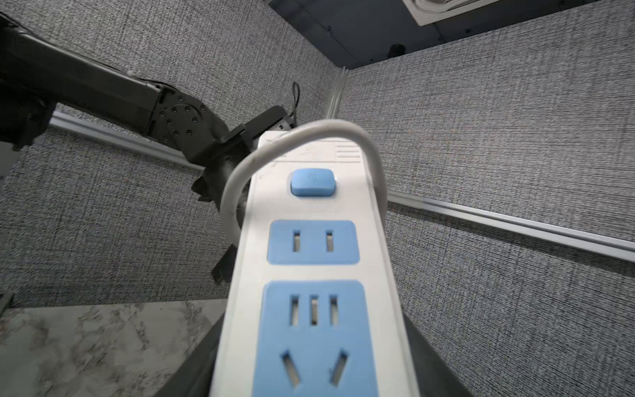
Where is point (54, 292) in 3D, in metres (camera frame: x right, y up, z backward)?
(-0.662, -0.221, -0.594)

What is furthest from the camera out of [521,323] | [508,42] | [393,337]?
[508,42]

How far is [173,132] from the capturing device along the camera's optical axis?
24.4 centimetres

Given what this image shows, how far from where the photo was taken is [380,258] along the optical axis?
0.293 feet

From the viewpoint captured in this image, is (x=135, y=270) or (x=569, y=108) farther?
(x=135, y=270)

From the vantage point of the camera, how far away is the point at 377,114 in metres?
0.887

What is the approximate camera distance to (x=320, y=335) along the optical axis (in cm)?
7.6

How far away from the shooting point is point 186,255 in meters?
0.779

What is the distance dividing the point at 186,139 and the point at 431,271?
62.7 cm

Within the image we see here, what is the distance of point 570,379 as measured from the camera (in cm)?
42.0

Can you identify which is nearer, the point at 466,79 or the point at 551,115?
the point at 551,115

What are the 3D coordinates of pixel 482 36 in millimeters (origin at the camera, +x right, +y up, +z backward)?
(477, 438, -671)

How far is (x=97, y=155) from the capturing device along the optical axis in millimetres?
600

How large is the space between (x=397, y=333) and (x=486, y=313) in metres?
0.596

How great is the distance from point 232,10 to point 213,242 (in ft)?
2.378

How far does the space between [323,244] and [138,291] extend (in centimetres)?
85.0

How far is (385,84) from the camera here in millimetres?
892

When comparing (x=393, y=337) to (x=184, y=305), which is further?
(x=184, y=305)

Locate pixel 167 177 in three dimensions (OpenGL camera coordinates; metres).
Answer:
(-0.455, 0.060, -0.709)

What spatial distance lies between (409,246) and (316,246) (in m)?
0.660

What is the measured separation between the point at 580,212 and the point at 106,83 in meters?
0.779

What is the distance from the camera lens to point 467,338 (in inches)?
21.23

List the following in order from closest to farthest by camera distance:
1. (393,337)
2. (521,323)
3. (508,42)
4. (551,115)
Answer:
(393,337)
(521,323)
(551,115)
(508,42)
